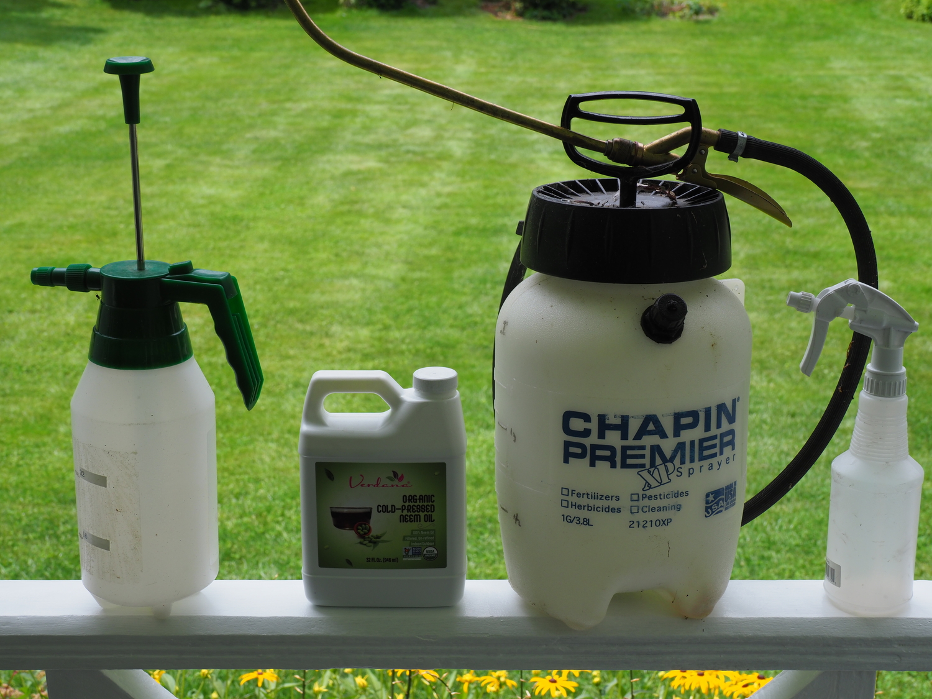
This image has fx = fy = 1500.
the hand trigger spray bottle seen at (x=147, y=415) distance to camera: 44.3 inches
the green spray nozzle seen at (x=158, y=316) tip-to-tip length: 6.9 inches
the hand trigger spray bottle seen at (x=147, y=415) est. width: 5.4 inches
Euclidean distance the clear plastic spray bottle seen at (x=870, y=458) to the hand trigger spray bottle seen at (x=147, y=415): 21.8 inches
